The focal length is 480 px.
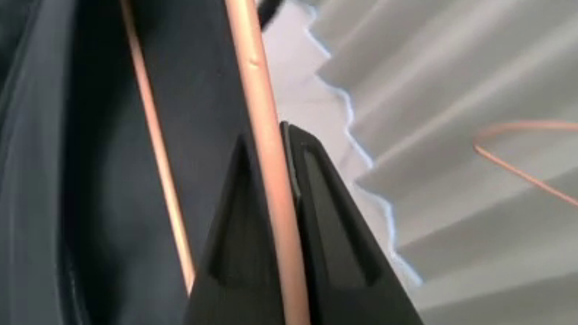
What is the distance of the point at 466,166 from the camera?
1.299 metres

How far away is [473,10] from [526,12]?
5.50 inches

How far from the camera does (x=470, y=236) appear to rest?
128.4 cm

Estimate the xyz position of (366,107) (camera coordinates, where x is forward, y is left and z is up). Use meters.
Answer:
(1.567, -0.244, 0.178)

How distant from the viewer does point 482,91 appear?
123.0 cm

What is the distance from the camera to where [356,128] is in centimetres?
159.6

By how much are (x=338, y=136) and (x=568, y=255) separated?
72.9 cm

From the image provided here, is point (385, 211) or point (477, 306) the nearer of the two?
point (477, 306)

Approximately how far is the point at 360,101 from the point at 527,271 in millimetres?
716

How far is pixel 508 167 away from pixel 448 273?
35.9 centimetres

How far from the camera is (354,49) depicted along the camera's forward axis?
5.025 ft

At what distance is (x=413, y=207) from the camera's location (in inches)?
57.58

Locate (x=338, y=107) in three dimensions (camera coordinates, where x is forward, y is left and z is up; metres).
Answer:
(1.643, -0.163, 0.188)

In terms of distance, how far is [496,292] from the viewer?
1.169m

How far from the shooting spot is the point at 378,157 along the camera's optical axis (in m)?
1.564

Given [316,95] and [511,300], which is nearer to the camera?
[511,300]

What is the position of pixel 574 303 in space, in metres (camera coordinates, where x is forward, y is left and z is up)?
(1.063, -0.592, -0.295)

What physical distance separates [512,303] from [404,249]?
1.180 feet

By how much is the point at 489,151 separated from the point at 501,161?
0.154ft

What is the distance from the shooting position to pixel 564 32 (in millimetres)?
1046

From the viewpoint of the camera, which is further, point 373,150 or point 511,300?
point 373,150
